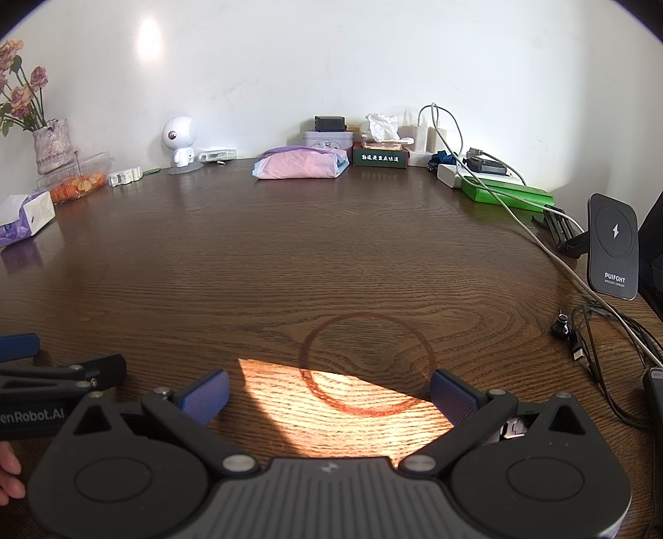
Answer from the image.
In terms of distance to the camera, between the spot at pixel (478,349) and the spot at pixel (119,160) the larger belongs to the spot at pixel (119,160).
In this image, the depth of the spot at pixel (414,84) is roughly 52.0 cm.
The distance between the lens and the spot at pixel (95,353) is 16.5 cm.
